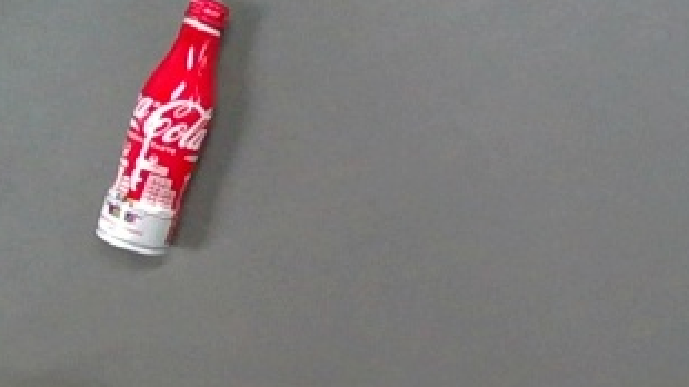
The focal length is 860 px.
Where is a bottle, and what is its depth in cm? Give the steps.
Location: (170, 121)
Edge pixels: (134, 113), (206, 136)
Size in the image = √((206 − 134)² + (136 − 113)²) = 76 px
True size ≈ 5.1 cm
Distance from the camera = focal length × true size / size in the image = 860 × 5.1 / 76 = 57.7 cm
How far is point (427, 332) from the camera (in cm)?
68.1
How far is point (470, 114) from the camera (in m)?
0.651
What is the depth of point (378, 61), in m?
0.644
